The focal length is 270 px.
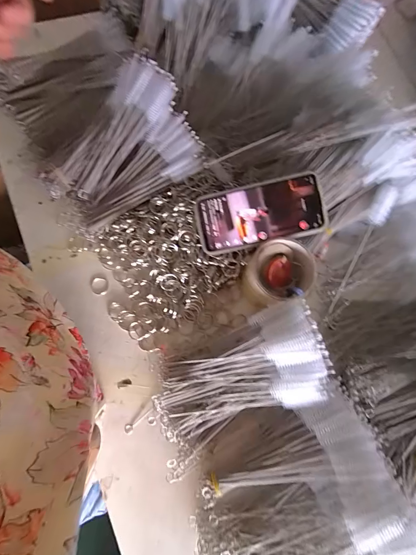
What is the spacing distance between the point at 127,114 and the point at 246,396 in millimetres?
409

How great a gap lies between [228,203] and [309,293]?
18.2 centimetres

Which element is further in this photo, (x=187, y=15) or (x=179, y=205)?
(x=187, y=15)

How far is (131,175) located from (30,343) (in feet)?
0.896

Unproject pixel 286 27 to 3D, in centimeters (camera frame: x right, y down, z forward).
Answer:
(11.4, -36.3, 39.6)

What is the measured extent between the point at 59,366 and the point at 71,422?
2.02 inches

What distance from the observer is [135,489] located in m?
0.339

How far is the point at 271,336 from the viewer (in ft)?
1.026

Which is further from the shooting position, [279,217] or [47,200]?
[47,200]

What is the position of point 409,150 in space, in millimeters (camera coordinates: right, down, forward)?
(247, -156, 336)

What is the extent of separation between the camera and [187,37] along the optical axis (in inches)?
17.90

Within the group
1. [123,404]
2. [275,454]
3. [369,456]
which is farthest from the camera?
[123,404]

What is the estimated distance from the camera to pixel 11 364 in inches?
7.41

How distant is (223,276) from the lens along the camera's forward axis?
38.3cm

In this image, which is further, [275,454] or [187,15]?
[187,15]

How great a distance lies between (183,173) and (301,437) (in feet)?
1.248

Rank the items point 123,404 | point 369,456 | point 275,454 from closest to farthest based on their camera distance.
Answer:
point 369,456
point 275,454
point 123,404

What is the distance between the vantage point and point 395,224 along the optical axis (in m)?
0.400

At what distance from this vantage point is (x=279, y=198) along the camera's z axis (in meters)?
0.355

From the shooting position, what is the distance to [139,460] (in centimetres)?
34.8

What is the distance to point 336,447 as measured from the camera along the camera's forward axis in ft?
0.985

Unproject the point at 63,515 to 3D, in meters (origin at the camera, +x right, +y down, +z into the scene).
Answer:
(-0.081, 0.134, 0.151)

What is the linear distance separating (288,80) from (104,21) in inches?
12.96
